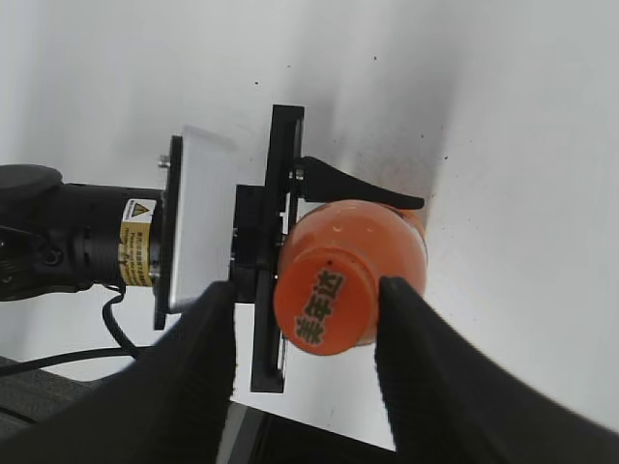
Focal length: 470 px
Operator: Are you pointing at the cap at (x=323, y=304) closely enough that the miss is under 0.7 inches? Answer yes or no.
Robot: Yes
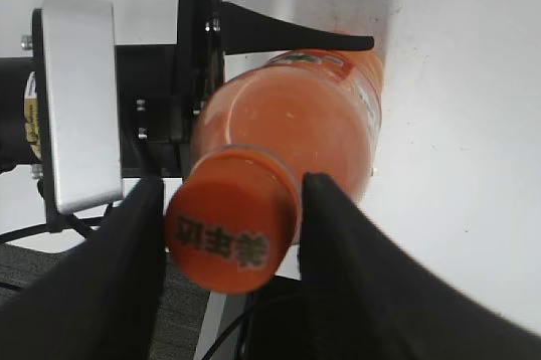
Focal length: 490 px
Operator: Are you pointing at the bottle at (x=308, y=109) closely enough that the miss is under 0.5 inches? Answer yes or no.
Robot: No
